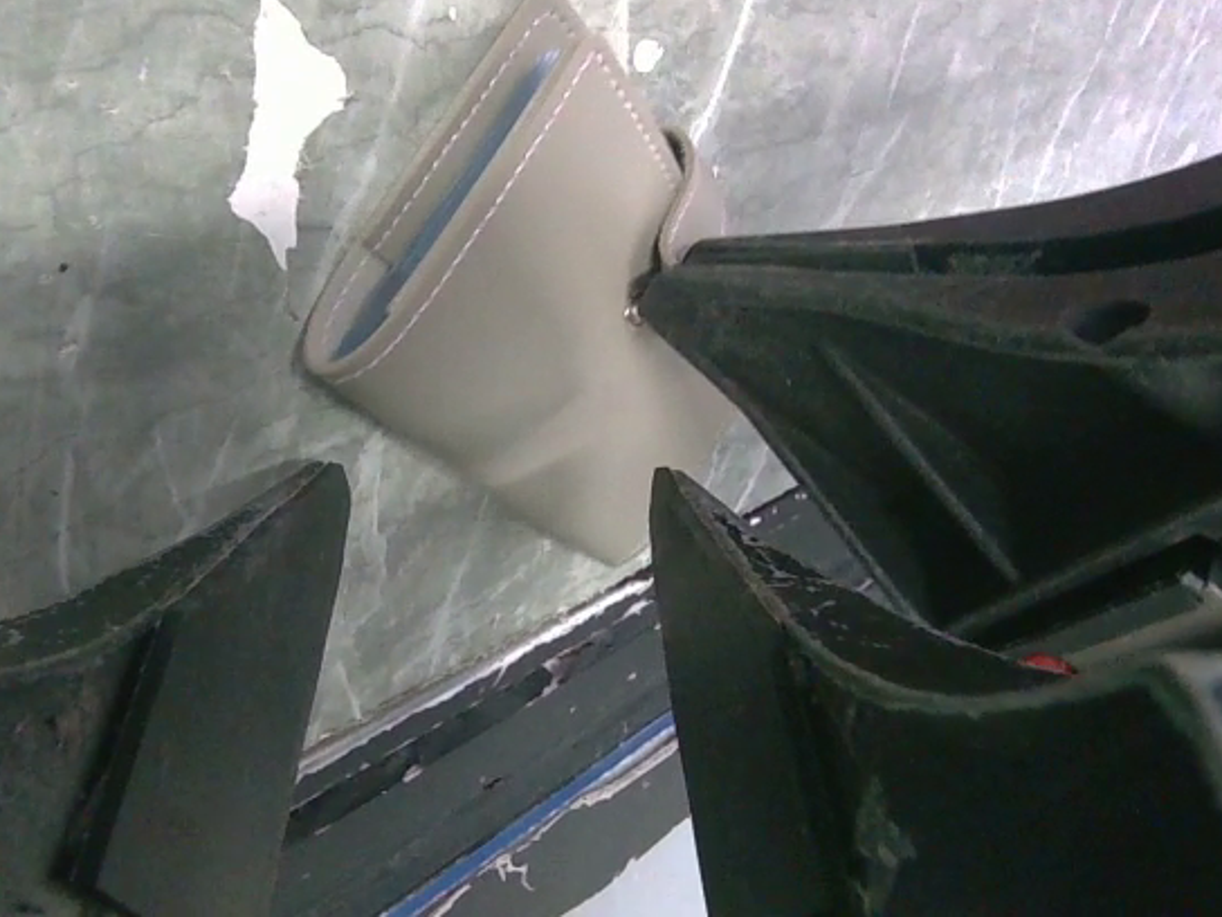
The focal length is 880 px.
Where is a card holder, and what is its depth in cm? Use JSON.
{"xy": [504, 356], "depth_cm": 16.0}
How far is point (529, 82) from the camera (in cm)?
16.0
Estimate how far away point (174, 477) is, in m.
0.141
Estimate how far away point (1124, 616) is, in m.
0.117
